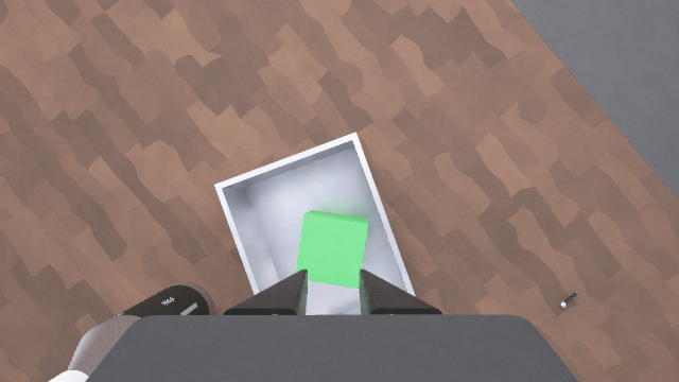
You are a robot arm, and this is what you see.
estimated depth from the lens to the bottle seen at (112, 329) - 297 mm
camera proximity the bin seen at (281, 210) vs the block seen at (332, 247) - the block
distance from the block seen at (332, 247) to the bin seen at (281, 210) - 87 mm
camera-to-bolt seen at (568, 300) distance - 402 mm
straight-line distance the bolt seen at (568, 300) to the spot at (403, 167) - 211 mm
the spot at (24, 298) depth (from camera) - 439 mm
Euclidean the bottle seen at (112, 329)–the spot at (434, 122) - 335 mm
